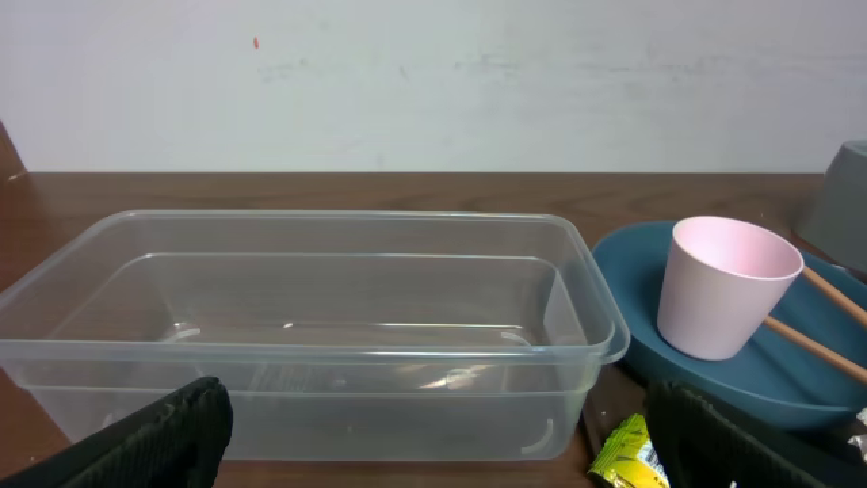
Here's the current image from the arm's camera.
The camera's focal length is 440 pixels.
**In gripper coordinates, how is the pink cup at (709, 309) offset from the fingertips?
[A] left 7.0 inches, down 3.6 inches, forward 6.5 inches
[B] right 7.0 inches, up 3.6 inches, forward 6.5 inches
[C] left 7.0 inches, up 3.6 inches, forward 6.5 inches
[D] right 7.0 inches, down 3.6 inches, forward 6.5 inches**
D

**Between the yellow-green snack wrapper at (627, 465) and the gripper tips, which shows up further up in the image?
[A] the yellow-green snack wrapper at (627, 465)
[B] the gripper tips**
B

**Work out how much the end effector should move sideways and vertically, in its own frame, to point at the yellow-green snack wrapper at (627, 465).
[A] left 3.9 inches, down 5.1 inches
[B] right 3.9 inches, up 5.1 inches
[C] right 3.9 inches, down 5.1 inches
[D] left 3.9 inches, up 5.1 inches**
C

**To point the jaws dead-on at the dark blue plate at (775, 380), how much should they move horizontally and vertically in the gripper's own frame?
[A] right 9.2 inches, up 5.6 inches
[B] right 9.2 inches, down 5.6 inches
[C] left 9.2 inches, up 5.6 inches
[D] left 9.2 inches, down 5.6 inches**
B

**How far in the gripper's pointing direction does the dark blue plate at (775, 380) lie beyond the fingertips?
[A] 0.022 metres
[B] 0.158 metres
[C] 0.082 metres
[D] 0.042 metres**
B

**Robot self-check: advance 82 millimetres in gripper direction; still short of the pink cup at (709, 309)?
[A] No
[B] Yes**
B

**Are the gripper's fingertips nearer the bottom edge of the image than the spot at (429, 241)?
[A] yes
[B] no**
A

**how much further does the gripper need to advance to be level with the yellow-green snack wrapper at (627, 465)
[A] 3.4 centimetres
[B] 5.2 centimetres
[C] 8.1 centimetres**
C

